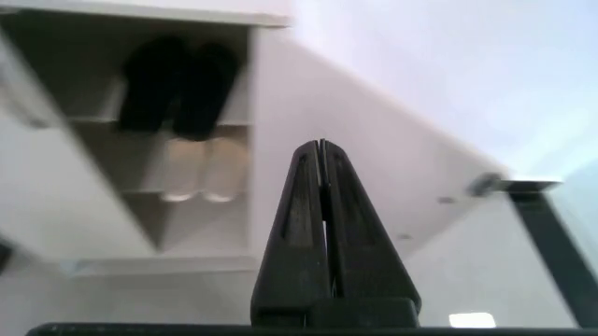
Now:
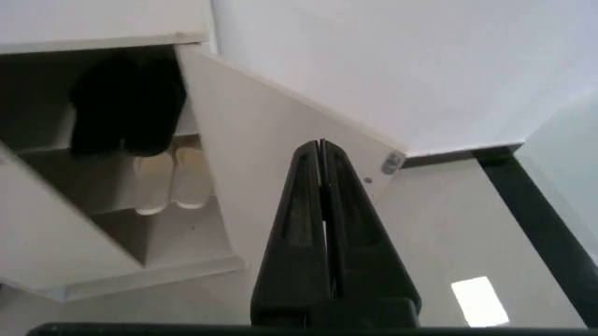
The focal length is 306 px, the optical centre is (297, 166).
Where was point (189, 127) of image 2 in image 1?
[234, 117]
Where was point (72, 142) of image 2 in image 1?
[120, 116]
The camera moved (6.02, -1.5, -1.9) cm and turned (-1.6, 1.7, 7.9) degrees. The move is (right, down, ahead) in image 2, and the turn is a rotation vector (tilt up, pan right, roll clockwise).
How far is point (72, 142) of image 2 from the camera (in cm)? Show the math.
In image 1: (120, 116)
Lens distortion: small
Corrected for the turn = (120, 116) rotated by (1.6, -1.7, -7.9) degrees = (101, 132)
Shift in x = 101 - 72 = 29 px
Pixels from centre = 101 - 297 = -196 px
Depth = (focal length × move right - pixels from centre × move ahead) / shift = (306 × 6.02 - (-196) × (-1.9)) / 29 = (1842.12 - 372.4) / 29 = 1469.72 / 29 = 50.7 cm
